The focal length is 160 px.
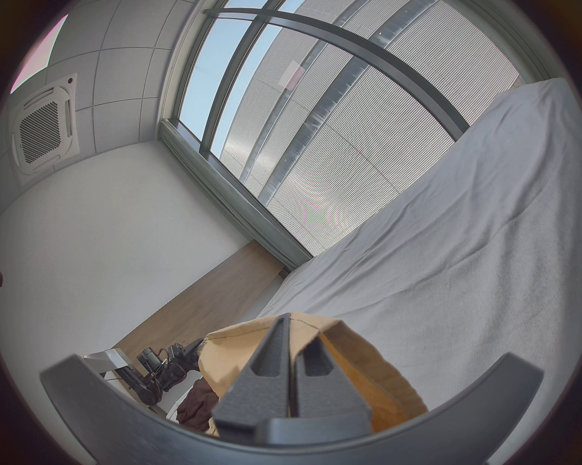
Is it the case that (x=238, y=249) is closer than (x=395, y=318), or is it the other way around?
(x=395, y=318)

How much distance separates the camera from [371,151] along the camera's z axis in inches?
32.88

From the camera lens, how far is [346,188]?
1.01m

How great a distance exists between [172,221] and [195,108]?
1.41m

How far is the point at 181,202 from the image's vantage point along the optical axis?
1.34 meters

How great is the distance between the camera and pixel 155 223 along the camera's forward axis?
1087 mm

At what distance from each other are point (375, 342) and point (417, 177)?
38.32 inches

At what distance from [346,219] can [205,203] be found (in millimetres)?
1368

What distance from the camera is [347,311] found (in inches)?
13.85

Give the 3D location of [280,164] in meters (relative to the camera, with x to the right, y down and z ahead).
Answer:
(-0.077, -0.542, 1.186)

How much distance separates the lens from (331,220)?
116.4cm

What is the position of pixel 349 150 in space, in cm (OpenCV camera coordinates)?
(38.0, -52.7, 89.5)

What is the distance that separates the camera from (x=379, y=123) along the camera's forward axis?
736 mm

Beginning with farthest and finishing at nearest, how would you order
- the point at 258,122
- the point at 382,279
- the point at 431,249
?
the point at 258,122, the point at 382,279, the point at 431,249

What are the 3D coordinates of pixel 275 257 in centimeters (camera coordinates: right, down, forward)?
(-13.4, 23.0, 143.2)

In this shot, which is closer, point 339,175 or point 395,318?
point 395,318

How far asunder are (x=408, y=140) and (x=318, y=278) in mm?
942

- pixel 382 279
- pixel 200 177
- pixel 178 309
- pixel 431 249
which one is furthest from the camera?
pixel 200 177

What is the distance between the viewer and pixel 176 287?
929mm

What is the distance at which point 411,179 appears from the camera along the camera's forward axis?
0.78 m

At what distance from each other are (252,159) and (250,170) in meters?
0.10

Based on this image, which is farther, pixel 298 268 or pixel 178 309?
pixel 298 268

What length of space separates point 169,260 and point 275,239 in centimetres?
87.0
